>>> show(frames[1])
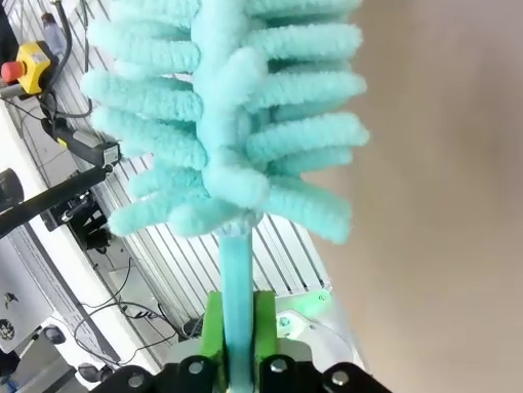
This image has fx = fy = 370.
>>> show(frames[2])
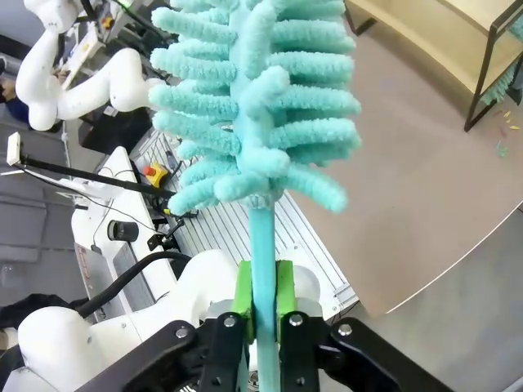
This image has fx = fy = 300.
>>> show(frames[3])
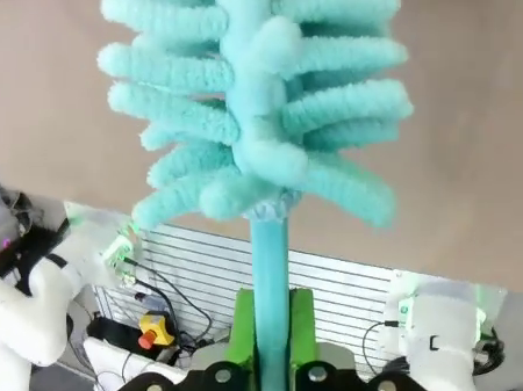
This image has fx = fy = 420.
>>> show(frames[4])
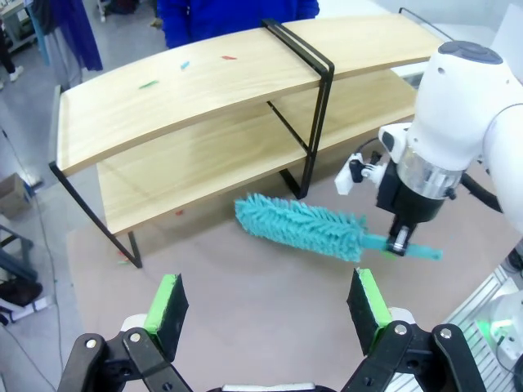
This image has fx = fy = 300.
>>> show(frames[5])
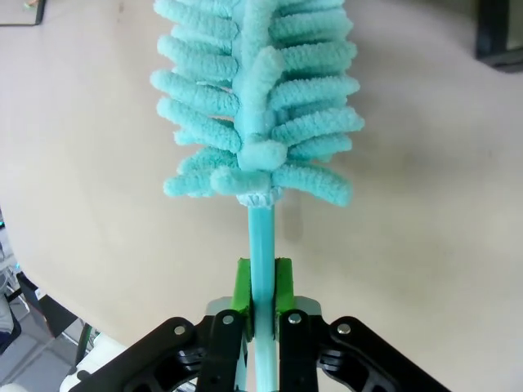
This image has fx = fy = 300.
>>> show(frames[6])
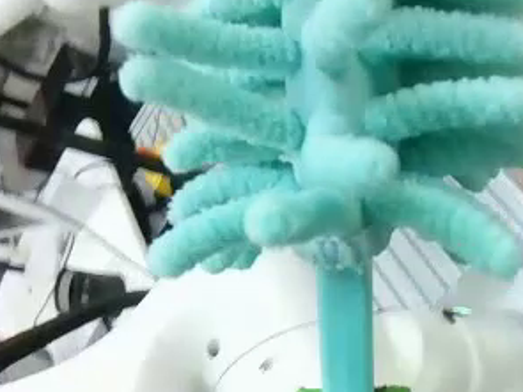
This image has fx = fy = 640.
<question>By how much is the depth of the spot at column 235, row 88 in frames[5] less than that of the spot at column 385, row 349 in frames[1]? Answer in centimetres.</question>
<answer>24.6</answer>
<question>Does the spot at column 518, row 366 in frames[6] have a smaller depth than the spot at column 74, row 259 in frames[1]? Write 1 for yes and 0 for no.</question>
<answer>1</answer>
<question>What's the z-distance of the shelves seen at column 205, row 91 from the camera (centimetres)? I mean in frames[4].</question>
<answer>40.2</answer>
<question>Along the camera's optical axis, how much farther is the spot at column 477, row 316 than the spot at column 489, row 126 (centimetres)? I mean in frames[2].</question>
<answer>57.6</answer>
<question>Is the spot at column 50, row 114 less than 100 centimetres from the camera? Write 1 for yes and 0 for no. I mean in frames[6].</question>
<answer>0</answer>
